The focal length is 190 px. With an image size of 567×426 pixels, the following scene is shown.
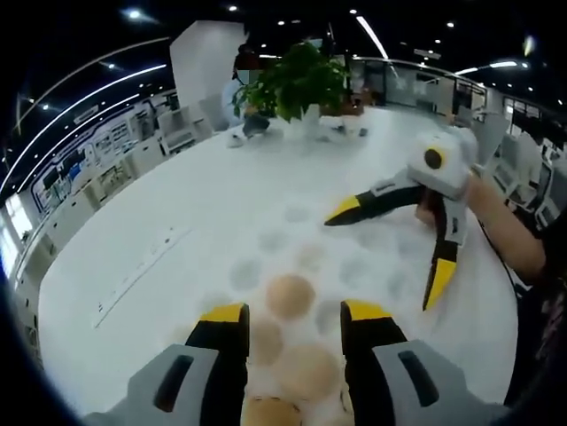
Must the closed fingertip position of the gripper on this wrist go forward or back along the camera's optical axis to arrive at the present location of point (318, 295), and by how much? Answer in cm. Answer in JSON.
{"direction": "forward", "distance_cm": 3.7}

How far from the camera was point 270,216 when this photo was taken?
0.856 feet

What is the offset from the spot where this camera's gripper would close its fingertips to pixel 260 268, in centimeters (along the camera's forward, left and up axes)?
(6.9, 2.9, -0.4)

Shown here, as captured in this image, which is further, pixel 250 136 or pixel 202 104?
pixel 202 104

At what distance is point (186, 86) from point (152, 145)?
1.43 metres

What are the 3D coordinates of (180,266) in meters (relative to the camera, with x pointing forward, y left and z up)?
(0.236, 0.164, -0.073)

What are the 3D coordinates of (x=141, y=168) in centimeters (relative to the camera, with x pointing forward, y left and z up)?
(174.8, 188.1, 61.3)

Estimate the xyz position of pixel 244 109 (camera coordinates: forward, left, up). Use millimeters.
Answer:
(592, 168, 392)

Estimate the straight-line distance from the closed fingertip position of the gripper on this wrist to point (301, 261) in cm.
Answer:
7.2

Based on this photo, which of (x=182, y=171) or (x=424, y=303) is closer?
(x=424, y=303)

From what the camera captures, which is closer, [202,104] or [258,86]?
[258,86]

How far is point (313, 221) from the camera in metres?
0.24

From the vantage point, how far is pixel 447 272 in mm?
118

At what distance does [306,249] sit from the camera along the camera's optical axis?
207 mm

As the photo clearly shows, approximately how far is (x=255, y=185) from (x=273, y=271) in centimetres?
24.3

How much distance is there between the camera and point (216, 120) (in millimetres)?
1480

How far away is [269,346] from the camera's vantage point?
122 mm

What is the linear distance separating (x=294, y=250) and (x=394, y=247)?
11.7 cm

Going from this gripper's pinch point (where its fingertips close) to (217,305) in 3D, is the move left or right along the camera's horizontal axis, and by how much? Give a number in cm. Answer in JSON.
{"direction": "left", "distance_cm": 6.9}

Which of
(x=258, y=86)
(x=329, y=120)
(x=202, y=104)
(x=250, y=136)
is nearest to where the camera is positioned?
(x=258, y=86)

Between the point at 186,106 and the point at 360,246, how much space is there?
9.565ft

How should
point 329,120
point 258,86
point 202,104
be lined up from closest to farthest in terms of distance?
point 258,86 < point 329,120 < point 202,104

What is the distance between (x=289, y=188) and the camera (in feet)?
1.18

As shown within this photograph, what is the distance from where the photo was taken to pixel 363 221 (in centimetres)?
22.9

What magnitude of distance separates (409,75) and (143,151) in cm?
664.7

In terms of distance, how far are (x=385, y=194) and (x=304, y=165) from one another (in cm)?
26.4

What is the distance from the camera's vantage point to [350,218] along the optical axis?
0.725 ft
